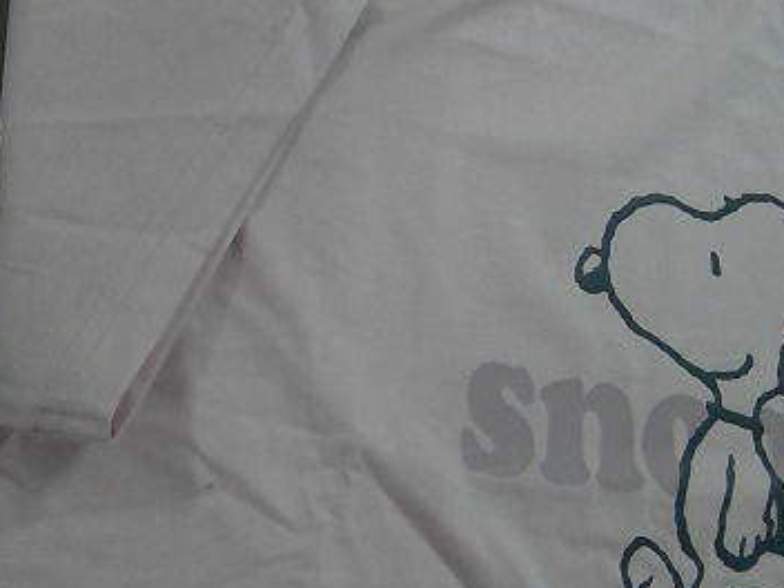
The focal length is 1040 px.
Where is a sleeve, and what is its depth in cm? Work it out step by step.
Location: (181, 25)
Edges: (5, 69), (311, 99)
Size in pixels = √((311 - 5)² + (99 - 69)²) = 307 px
True size ≈ 9.3 cm
Depth = focal length · true size / size in pixels = 1040 · 9.3 / 307 = 31.5 cm
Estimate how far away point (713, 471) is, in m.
0.35
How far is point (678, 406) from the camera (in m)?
0.35
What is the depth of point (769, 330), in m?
0.37
